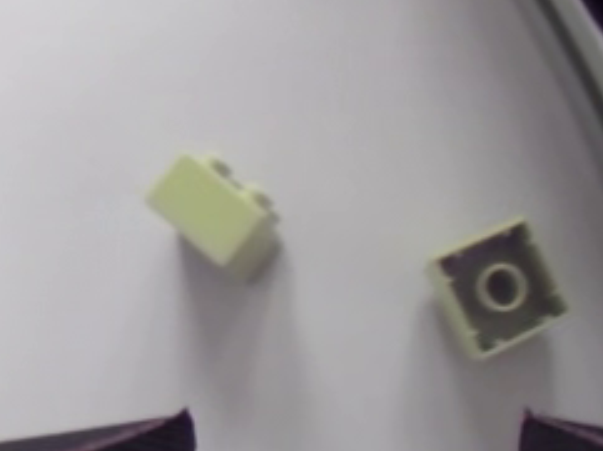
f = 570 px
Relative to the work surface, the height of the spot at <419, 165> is 0 centimeters.
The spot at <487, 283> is 2 centimeters above the work surface.
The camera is 18 centimeters above the work surface.
